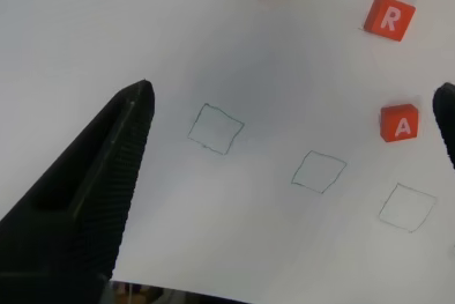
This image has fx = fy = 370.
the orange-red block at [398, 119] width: 1.3 inches.
